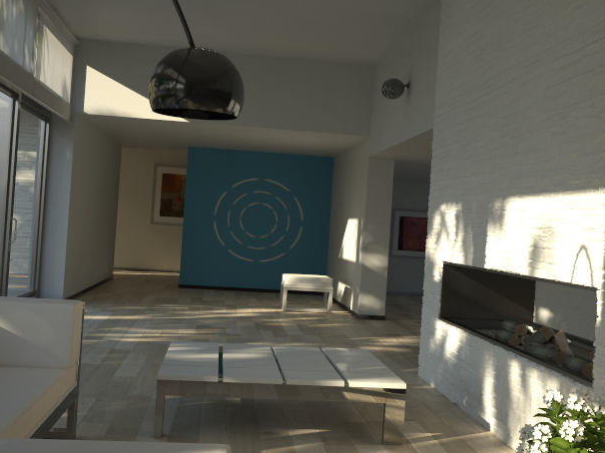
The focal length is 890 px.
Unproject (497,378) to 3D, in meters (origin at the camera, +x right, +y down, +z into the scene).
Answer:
(1.06, 0.82, 4.74)

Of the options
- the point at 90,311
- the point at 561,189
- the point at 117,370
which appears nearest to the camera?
the point at 561,189

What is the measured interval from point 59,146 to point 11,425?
7.77 meters

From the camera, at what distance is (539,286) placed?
992 centimetres

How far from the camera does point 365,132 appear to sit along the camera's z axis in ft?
34.8

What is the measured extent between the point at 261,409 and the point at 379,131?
5.40m

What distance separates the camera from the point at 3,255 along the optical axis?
8247 mm

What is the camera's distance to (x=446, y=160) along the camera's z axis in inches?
243

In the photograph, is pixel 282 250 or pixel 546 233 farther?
pixel 282 250

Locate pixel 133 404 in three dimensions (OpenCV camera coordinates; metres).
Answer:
(-0.95, 1.00, 5.05)

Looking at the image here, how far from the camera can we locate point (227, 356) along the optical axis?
16.4ft

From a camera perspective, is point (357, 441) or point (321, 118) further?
point (321, 118)

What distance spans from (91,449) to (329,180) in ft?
37.9

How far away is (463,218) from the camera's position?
222 inches

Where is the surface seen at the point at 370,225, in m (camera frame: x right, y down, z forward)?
(0.82, -0.02, 10.62)

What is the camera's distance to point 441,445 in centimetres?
444

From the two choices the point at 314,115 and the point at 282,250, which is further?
the point at 282,250

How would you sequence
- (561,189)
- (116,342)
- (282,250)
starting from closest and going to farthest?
(561,189)
(116,342)
(282,250)

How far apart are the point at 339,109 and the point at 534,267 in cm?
651

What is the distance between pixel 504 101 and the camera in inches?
194

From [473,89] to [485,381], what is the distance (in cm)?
187

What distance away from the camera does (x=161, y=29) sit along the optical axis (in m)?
9.45

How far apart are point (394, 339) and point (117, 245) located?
989 centimetres
